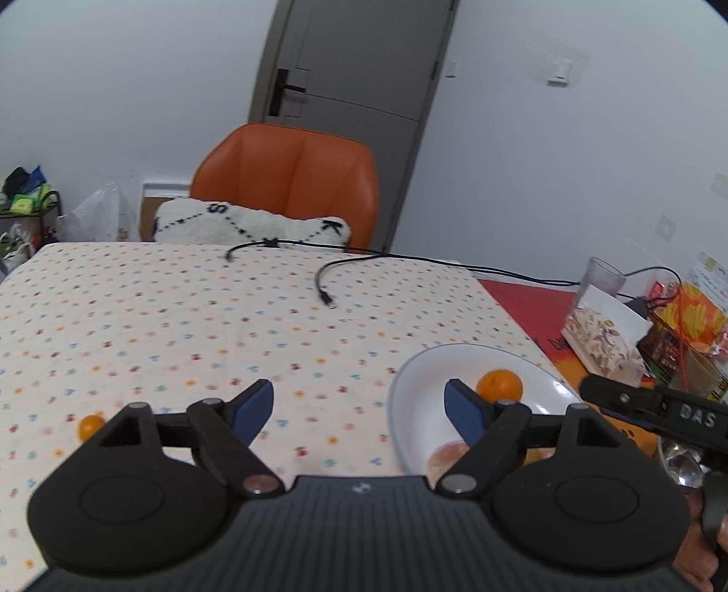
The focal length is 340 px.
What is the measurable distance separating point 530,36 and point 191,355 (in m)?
1.44

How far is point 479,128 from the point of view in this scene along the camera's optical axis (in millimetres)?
1196

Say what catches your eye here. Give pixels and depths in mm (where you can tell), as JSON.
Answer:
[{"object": "orange chair", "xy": [291, 182], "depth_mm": 811}, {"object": "tiny orange fruit", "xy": [90, 426]}]

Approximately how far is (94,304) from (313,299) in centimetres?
25.0

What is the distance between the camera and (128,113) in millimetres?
1104

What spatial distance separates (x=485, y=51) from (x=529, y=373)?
1467 mm

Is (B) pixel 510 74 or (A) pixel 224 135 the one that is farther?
(A) pixel 224 135

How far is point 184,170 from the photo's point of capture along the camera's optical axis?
4.461ft

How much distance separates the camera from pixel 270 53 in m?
1.17

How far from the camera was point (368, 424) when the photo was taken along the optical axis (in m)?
0.25

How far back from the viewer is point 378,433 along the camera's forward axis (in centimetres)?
24.2

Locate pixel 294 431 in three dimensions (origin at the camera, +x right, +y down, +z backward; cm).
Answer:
(-4.7, 9.0, -22.7)

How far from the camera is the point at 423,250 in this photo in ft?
5.22

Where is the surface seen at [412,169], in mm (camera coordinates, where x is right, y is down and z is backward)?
(276, -720, -1695)

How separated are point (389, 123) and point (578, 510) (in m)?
1.76

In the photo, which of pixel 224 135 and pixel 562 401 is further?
pixel 224 135

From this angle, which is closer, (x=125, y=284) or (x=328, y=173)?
(x=125, y=284)

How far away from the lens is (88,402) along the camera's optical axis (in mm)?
184
